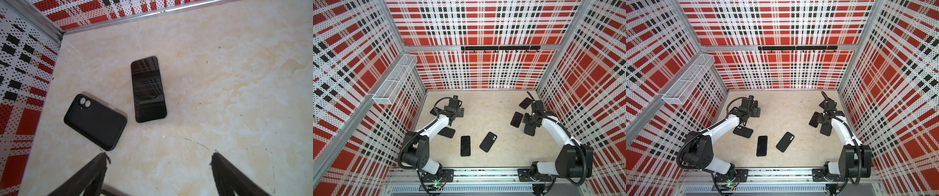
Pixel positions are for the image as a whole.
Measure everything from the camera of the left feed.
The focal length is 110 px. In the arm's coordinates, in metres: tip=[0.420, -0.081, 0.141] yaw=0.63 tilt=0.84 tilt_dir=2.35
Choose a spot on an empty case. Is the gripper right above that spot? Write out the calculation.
Empty case: pixel (94, 121)
Where the gripper would land: (168, 150)
Gap right in the image ≈ -0.169 m
Gap up in the image ≈ 0.055 m
Image right, in the arm's axes = (cos(yaw), sin(yaw)) = (cos(0.63), sin(0.63)) = (0.808, 0.589)
Image up, in the arm's axes = (-sin(yaw), cos(yaw)) = (-0.589, 0.808)
Move = gap right × image right + gap up × image up = -0.169 × (0.808, 0.589) + 0.055 × (-0.589, 0.808) = (-0.169, -0.055) m
Target = tip + move = (0.420, -0.081) + (-0.169, -0.055) = (0.251, -0.136) m
Length of the move = √((-0.169)² + (-0.055)²) = 0.178 m
Lined up (within 0.02 m)? 0.178 ≥ 0.02, so no
